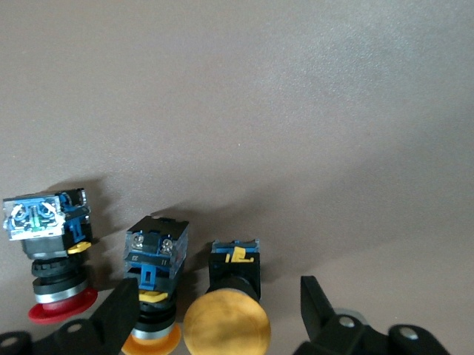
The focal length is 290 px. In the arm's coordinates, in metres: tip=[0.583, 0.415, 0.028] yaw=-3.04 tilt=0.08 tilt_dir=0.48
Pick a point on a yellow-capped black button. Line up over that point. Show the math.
Yellow-capped black button: pixel (226, 318)
Where the gripper would land: (219, 282)
Offset right in the picture: about 0.009 m
Offset up in the picture: about 0.007 m, ignoring height (the point only appears below the landing spot because of the viewpoint)
Picture right, in the arm's axes = (cos(yaw), sin(yaw)) = (cos(-3.04), sin(-3.04)) = (-0.995, -0.101)
Picture up, in the arm's axes = (-sin(yaw), cos(yaw)) = (0.101, -0.995)
Move = offset right * picture right + offset up * picture up = 0.009 * (-0.995, -0.101) + 0.007 * (0.101, -0.995) = (-0.008, -0.008) m
Goal = tip + move = (0.583, 0.415) + (-0.008, -0.008) = (0.575, 0.407) m
Distance to move = sqrt((-0.008)^2 + (-0.008)^2) = 0.011 m
Lined up before moving (within 0.02 m)? 0.011 < 0.02, so yes
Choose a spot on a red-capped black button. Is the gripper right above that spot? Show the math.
Red-capped black button: pixel (49, 258)
Where the gripper would land: (219, 282)
Offset right in the picture: about -0.101 m
Offset up in the picture: about 0.013 m
Picture right, in the arm's axes = (cos(yaw), sin(yaw)) = (cos(-3.04), sin(-3.04)) = (-0.995, -0.101)
Picture up, in the arm's axes = (-sin(yaw), cos(yaw)) = (0.101, -0.995)
Move = offset right * picture right + offset up * picture up = -0.101 * (-0.995, -0.101) + 0.013 * (0.101, -0.995) = (0.102, -0.003) m
Goal = tip + move = (0.583, 0.415) + (0.102, -0.003) = (0.685, 0.412) m
Distance to move = sqrt(0.102^2 + (-0.003)^2) = 0.102 m
Lined up (within 0.02 m)? 0.102 >= 0.02, so no
